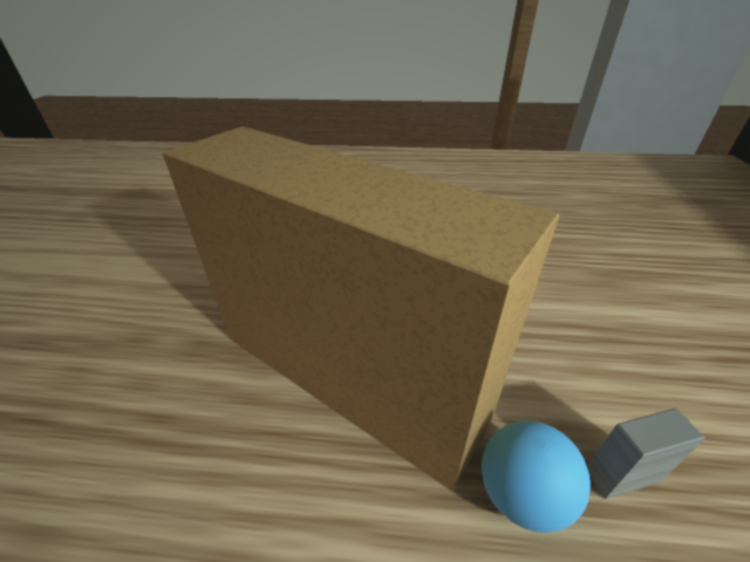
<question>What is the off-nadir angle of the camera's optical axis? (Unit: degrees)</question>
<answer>51</answer>
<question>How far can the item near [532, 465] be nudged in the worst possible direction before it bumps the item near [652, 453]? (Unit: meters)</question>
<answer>0.019</answer>
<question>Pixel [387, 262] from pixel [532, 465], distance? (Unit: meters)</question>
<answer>0.132</answer>
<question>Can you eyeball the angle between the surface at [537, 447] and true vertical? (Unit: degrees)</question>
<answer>81</answer>
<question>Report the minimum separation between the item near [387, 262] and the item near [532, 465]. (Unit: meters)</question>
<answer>0.007</answer>
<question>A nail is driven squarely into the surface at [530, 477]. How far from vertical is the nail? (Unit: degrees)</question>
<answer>36</answer>
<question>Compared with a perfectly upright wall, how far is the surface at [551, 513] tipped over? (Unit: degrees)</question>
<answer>25</answer>
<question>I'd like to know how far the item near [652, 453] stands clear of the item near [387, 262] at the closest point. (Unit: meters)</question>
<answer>0.062</answer>
